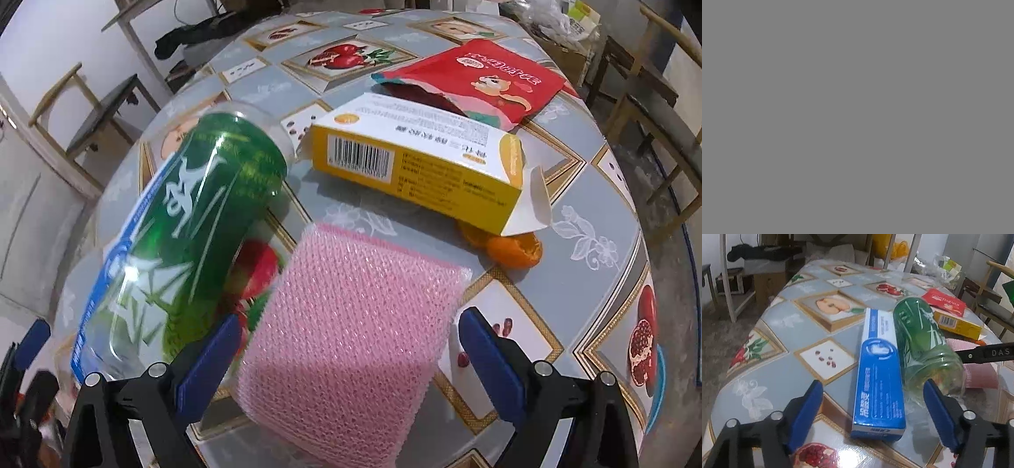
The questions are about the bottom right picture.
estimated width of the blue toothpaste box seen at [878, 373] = 5 centimeters
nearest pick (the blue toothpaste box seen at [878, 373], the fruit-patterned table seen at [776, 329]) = The blue toothpaste box
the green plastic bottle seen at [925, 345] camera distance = 19 centimeters
